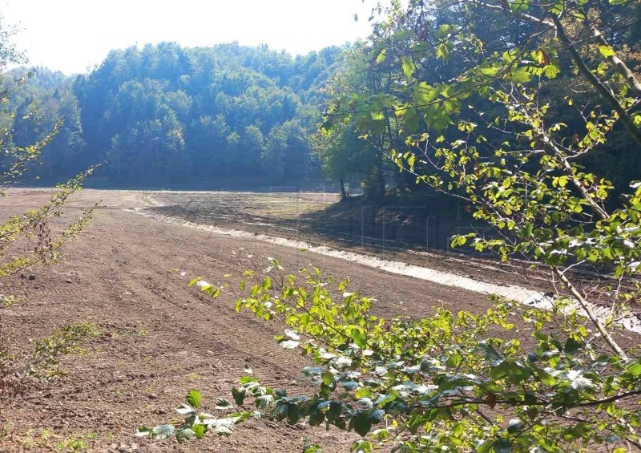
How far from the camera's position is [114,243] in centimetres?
1869

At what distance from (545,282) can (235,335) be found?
8294 mm

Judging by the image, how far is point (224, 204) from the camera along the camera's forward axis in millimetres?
36531

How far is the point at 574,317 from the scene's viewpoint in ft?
10.8

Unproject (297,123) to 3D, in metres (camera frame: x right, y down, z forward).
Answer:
(-3.09, -13.97, 74.69)

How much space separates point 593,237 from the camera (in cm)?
191

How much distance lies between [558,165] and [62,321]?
874 cm

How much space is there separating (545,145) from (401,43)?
183 centimetres

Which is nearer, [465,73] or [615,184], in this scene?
[465,73]

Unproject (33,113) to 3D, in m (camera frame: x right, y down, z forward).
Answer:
(-3.13, -1.23, 6.02)

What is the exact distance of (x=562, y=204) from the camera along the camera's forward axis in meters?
3.37

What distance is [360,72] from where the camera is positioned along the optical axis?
114 ft

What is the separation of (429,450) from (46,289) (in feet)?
37.1

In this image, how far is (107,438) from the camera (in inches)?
217

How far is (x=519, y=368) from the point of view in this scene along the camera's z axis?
1.58 m

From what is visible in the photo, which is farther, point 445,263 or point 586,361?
point 445,263

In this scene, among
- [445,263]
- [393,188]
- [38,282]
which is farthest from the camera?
[393,188]

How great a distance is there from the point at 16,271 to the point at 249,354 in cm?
447

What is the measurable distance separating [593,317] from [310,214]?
1098 inches

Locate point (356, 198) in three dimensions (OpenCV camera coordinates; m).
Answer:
(2.30, -1.81, 35.59)

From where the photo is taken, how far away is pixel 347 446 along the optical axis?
5.92m

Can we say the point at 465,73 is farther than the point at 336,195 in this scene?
No

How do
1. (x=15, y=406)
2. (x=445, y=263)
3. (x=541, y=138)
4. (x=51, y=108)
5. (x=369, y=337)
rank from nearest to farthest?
(x=369, y=337) < (x=541, y=138) < (x=15, y=406) < (x=445, y=263) < (x=51, y=108)
